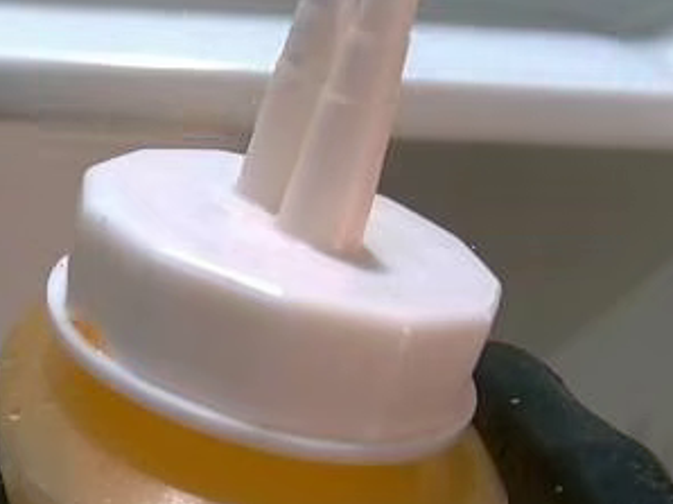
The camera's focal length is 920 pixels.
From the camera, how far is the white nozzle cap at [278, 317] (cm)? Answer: 5.7 cm
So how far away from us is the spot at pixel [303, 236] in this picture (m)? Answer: 0.066 m
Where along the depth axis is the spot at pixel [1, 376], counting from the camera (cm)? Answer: 6.9 cm
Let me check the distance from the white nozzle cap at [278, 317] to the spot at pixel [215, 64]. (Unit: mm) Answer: 84 mm
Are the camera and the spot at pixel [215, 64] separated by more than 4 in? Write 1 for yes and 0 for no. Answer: 1
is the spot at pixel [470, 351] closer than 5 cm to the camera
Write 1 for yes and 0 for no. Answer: 0
